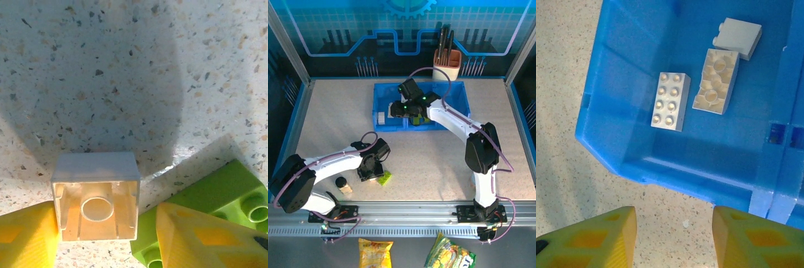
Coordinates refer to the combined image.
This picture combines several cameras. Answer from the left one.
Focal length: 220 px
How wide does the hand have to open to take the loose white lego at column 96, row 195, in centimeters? approx. 3.2 cm
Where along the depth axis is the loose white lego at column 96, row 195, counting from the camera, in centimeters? approx. 8.2 cm
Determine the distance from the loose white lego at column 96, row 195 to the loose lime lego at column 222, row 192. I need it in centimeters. approx. 5.4 cm
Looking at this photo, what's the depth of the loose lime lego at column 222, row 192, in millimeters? approx. 92 mm
